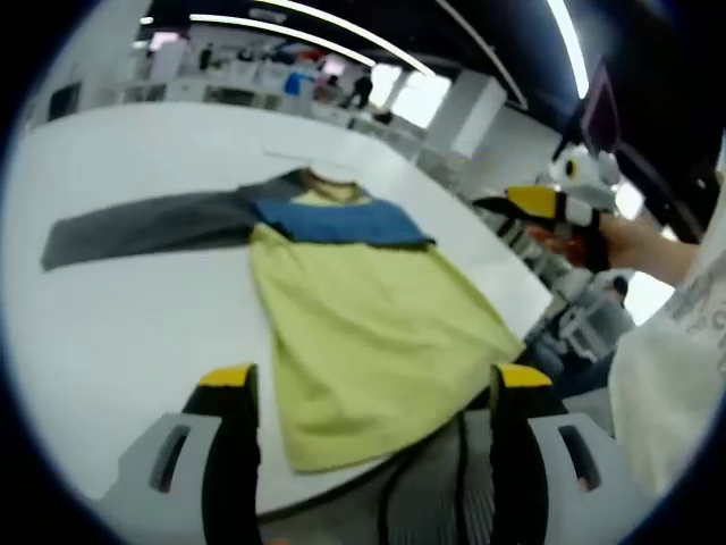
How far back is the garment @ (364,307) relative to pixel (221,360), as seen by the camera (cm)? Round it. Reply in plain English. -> The garment @ (364,307) is farther by 11 cm.
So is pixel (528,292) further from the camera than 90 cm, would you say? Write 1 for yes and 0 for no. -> 0
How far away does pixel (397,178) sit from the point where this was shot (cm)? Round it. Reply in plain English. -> Its depth is about 74 cm.
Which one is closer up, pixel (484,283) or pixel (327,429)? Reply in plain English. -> Should be pixel (327,429).
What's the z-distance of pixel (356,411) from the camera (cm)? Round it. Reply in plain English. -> Pixel (356,411) sits about 16 cm away.
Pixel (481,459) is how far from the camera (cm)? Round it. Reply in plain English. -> Somewhere near 16 cm.
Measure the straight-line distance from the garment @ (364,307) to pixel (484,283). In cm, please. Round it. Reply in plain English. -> The distance is about 31 cm.
